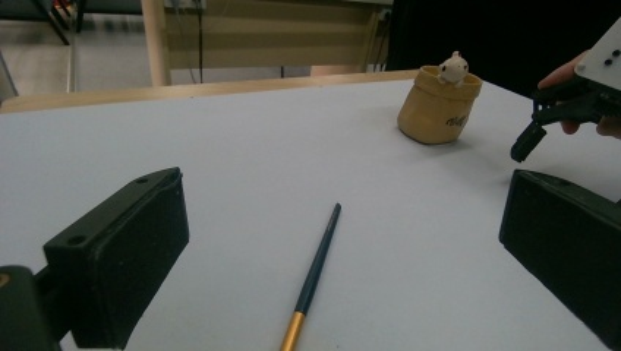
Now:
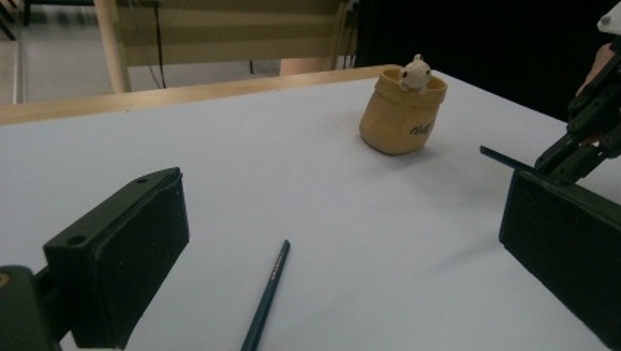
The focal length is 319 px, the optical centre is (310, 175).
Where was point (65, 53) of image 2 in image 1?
[111, 57]
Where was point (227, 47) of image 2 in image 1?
[262, 53]
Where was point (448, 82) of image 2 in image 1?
[481, 80]
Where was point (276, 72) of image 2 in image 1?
[307, 76]
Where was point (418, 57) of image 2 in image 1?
[456, 54]
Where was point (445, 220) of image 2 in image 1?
[478, 199]
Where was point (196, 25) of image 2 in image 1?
[235, 31]
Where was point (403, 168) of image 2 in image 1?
[438, 156]
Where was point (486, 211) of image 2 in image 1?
hidden
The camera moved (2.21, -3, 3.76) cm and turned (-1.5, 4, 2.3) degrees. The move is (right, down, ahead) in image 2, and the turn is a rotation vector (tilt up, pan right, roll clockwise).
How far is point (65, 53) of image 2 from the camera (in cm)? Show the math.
Same point in image 1: (111, 57)
Lens distortion: small
With the camera's turn undone = (111, 57) rotated by (1.5, -4, -2.3) degrees = (71, 50)
Shift in x = 71 − 65 = 6 px, too small to triangulate
Estimated depth ≈ 228.3 cm
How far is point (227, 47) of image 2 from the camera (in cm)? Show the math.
Same point in image 1: (262, 53)
Lens distortion: small
With the camera's turn undone = (262, 53) rotated by (1.5, -4, -2.3) degrees = (233, 44)
Shift in x = 233 − 227 = 6 px, too small to triangulate
Estimated depth ≈ 158.9 cm
